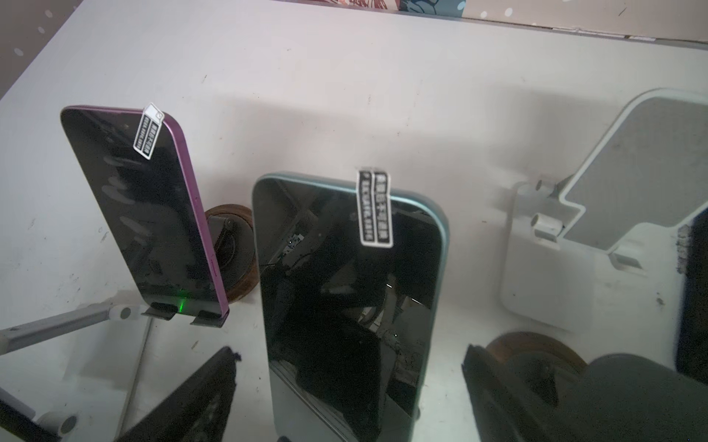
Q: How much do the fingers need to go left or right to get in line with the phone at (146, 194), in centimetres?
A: Just about 12.7 centimetres left.
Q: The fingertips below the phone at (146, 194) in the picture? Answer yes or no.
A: Yes.
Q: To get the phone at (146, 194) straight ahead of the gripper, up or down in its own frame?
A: The gripper should go up.
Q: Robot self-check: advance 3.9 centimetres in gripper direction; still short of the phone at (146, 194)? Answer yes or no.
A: Yes.
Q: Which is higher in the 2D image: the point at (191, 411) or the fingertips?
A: The fingertips are higher in the 2D image.
